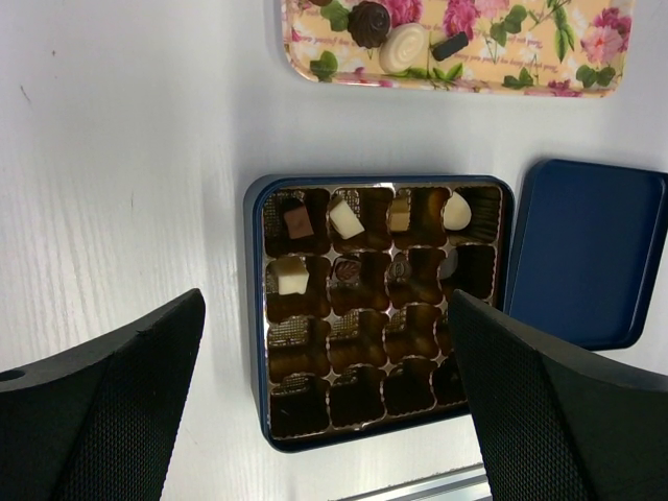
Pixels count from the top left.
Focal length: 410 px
<question>Suppose a sheet of paper hides the photo's right half. Would most of the lid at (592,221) be hidden?
Options: no | yes</question>
<answer>yes</answer>
<question>Poking the lid so it moves away from the image's vertical centre line: left or right side?
Options: left | right</question>
<answer>left</answer>
<question>Would tapping the floral tray at (532,47) from the right move it closer to the middle of the image?
Options: yes | no</question>
<answer>yes</answer>
